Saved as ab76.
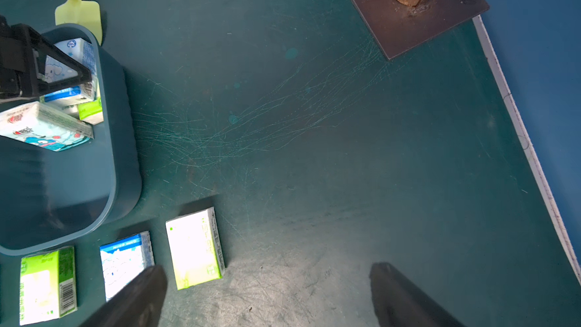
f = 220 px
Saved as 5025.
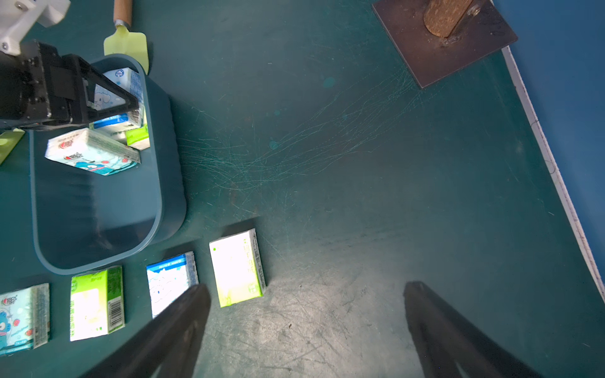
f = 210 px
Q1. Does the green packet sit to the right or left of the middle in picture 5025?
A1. Left

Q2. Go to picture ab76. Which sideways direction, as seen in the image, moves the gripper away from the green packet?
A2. Right

